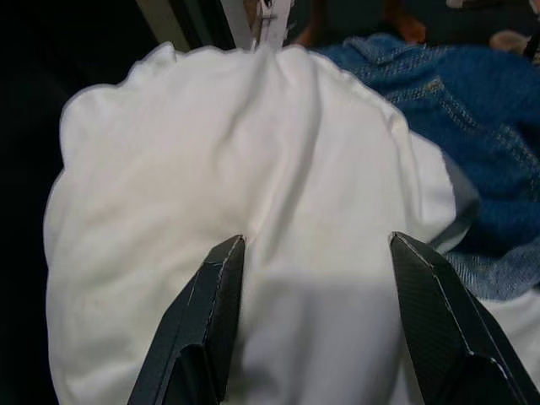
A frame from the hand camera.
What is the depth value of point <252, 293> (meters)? 0.099 meters or so.
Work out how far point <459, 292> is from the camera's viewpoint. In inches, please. Its depth is about 3.1 inches.
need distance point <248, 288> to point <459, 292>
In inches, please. Straight line: 2.1 inches.
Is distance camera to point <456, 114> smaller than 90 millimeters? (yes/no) No
